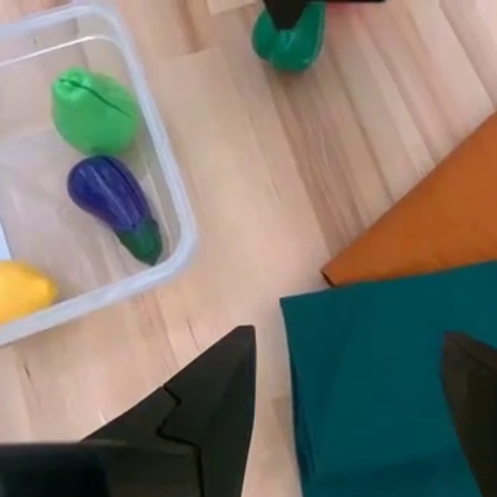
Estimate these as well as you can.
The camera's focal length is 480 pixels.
After a 90-degree clockwise rotation of the image, is the purple eggplant at (105, 190) positioned below or above the lemon at (6, 291)?
below
Panning which way, left or right, would be a mistake if you want the purple eggplant at (105, 190) centred in the shot?
right
Turning the picture 90 degrees anticlockwise into portrait, which half would hold the lemon at (6, 291), the top or bottom?
bottom
If the picture were mirrored top-to-bottom, would the purple eggplant at (105, 190) then sit nearer the bottom edge than the lemon at (6, 291)?
yes
